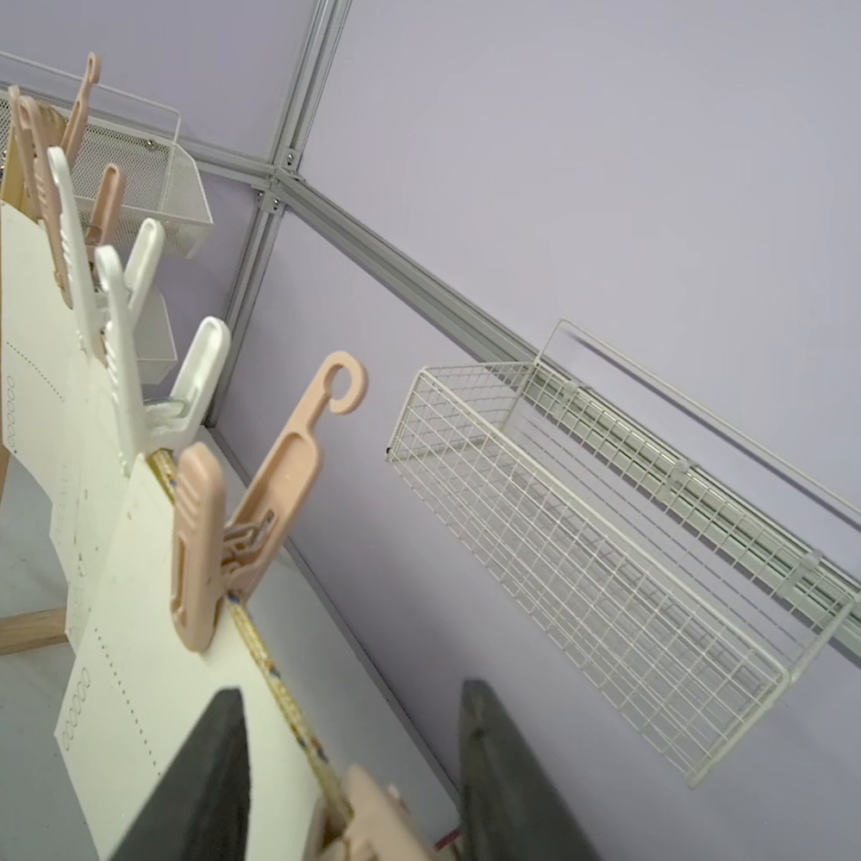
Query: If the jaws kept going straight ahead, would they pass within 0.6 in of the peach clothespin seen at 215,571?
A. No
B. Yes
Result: A
